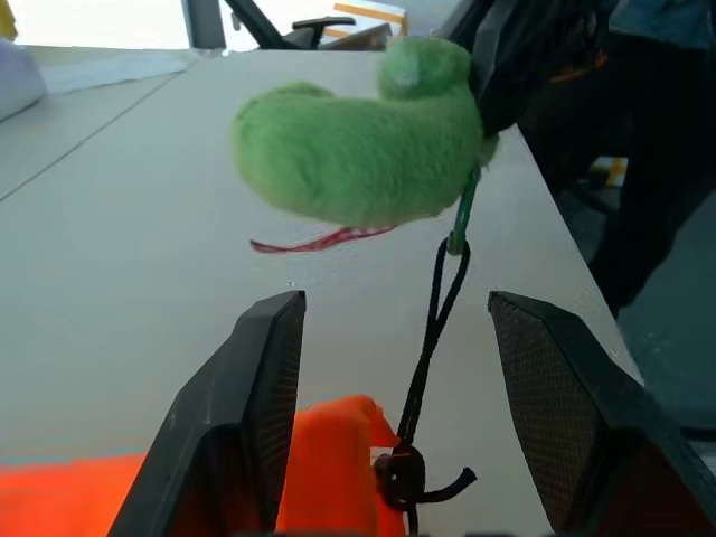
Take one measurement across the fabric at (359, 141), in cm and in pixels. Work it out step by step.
Physical size ≈ 6.3 cm
Edges: (238, 171), (477, 113)
Size in the image = √((477 - 238)² + (171 - 113)²) = 246 px
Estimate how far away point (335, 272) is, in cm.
24.5
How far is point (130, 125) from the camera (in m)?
0.425
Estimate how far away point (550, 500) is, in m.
0.073
